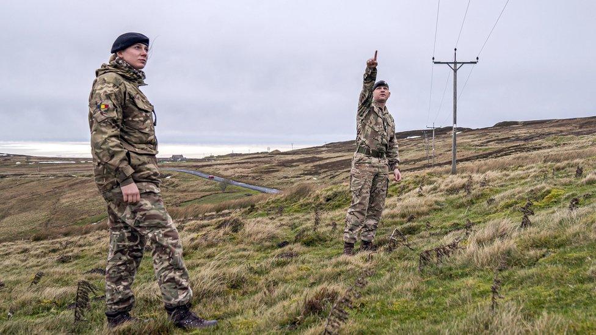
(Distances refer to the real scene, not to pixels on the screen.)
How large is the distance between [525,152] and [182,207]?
3038cm

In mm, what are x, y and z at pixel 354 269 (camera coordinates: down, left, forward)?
(1302, -721, 4387)

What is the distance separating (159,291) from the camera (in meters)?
4.12

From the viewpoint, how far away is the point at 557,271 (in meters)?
2.97

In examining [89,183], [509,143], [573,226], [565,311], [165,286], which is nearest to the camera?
[565,311]

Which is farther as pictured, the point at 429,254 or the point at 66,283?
the point at 66,283

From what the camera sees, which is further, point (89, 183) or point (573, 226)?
point (89, 183)

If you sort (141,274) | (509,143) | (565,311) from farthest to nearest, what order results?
(509,143) → (141,274) → (565,311)

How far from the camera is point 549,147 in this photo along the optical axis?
34156 mm

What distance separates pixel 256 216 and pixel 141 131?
12.3 m

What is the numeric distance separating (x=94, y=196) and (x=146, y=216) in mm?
57530

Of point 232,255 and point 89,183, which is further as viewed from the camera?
point 89,183

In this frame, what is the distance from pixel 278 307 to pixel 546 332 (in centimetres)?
202

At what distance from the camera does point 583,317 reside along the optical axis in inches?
84.2

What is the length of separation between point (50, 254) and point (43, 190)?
2597 inches

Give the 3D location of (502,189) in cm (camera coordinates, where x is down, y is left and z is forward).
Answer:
(62, -574, 965)

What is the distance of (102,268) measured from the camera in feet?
23.1

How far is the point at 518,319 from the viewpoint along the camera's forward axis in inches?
88.4

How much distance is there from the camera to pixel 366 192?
556cm

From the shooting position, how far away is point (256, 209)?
691 inches

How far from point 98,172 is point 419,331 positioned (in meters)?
2.86

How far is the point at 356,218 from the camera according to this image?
219 inches

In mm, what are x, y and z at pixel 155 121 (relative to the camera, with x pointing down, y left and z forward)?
(-452, 1389, 3348)
